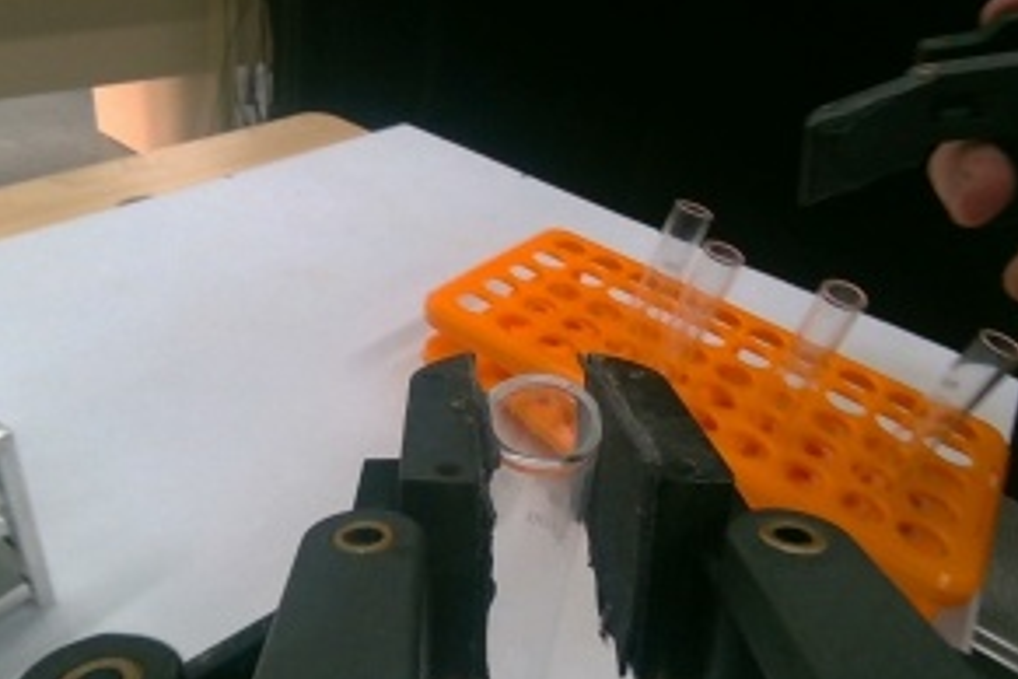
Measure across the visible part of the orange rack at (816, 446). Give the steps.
True size: about 23.9 cm
Edge pixels: (474, 270), (990, 537)
Size in pixels = sqrt((990 - 474)^2 + (537 - 270)^2) = 581 px
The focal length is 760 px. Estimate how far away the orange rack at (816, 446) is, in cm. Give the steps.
Depth = focal length * true size / size in pixels = 760 * 23.9 / 581 = 31.3 cm
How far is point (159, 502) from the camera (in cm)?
29.4
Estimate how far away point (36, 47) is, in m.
1.475
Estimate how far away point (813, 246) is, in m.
1.040
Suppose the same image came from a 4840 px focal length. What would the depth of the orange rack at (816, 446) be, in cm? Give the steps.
Depth = focal length * true size / size in pixels = 4840 * 23.9 / 581 = 199.1 cm
